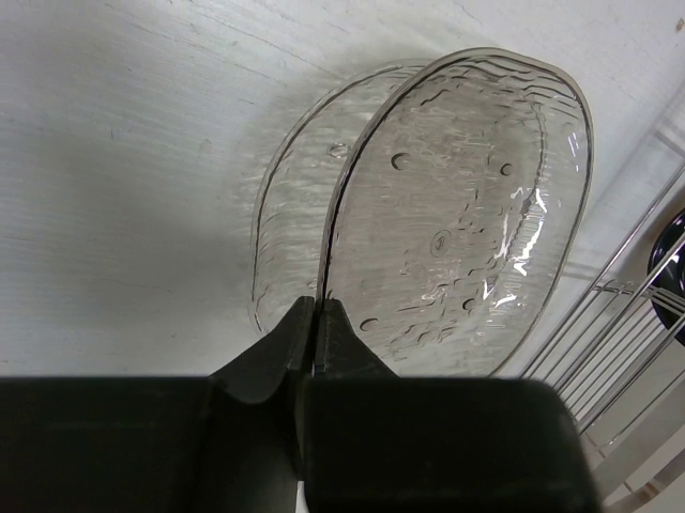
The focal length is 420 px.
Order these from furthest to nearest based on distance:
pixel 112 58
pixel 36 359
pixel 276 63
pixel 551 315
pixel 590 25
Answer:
pixel 551 315 → pixel 590 25 → pixel 36 359 → pixel 276 63 → pixel 112 58

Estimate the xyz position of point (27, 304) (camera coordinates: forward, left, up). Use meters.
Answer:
(0.145, 0.107, -0.015)

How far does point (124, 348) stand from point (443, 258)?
13.9 cm

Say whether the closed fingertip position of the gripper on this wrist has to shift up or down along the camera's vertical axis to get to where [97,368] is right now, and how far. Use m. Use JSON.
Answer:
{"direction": "down", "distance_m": 0.028}

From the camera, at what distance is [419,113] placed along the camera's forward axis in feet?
0.451

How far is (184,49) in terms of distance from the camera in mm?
123

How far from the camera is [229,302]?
18.5cm

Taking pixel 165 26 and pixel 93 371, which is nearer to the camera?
pixel 165 26

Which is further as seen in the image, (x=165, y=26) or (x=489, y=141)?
(x=489, y=141)

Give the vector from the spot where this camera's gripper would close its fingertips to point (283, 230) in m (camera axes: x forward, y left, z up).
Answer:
(0.021, 0.015, 0.029)

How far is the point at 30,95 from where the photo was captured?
0.113m

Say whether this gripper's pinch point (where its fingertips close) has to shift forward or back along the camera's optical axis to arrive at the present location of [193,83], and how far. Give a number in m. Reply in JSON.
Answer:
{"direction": "back", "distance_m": 0.020}

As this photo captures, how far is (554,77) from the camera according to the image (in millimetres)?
148

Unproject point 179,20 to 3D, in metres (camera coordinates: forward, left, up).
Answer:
(0.119, 0.044, 0.068)

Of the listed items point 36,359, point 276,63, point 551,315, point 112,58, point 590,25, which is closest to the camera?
point 112,58

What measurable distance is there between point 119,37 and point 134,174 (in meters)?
0.040

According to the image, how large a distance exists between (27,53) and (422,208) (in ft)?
0.423

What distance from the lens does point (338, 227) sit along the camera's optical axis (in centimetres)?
14.1

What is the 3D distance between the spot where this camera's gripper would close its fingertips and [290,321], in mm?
33

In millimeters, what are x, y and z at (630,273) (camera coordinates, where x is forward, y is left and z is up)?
(370, -264, -11)

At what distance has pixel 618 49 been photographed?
0.206 m

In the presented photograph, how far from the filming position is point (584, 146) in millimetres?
172

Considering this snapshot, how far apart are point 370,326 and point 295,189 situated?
62 millimetres

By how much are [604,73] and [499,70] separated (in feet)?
0.376

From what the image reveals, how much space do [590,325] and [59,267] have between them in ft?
1.400

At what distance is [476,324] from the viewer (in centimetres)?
20.1

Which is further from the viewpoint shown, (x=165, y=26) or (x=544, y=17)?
(x=544, y=17)
